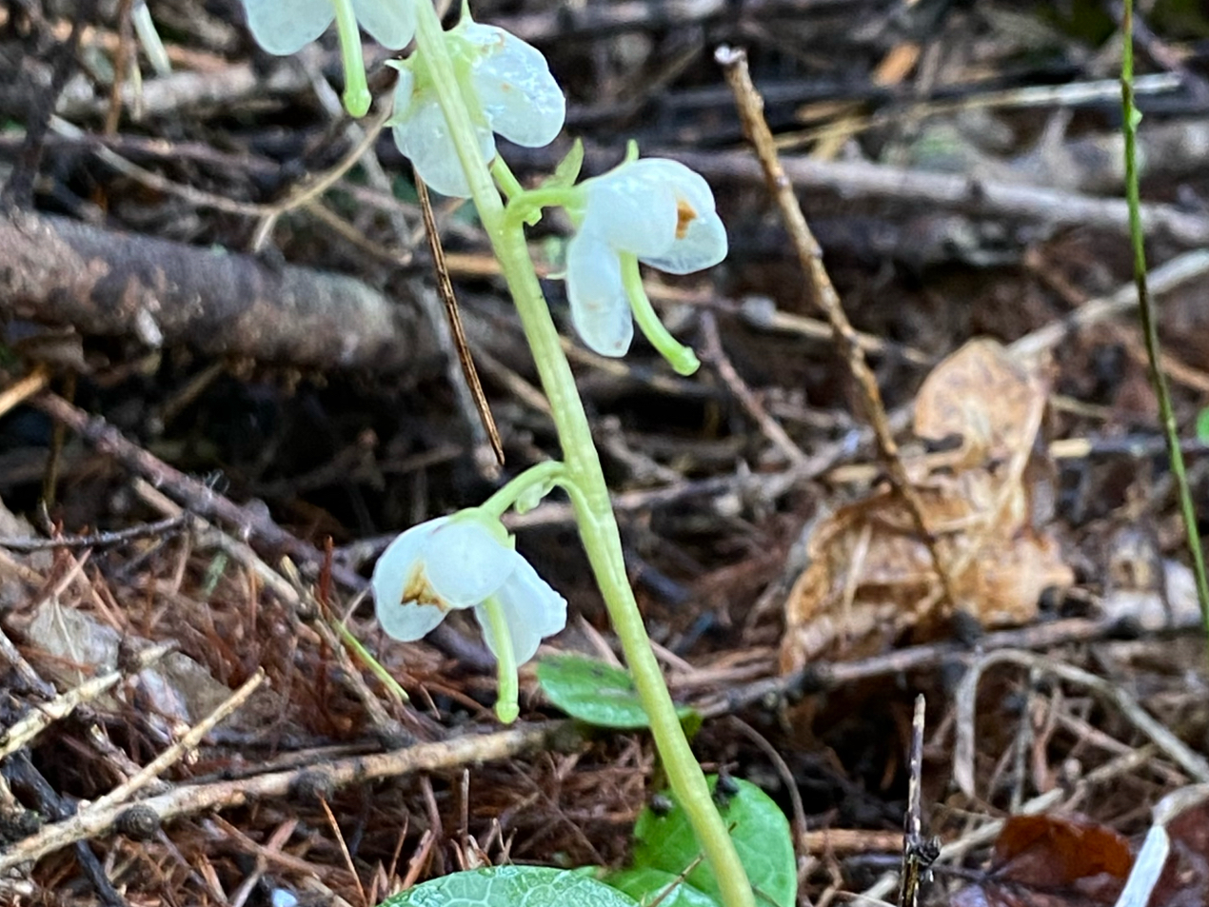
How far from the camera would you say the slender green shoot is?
26.8 cm
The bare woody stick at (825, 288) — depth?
27.9 cm
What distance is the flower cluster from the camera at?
18.3 cm
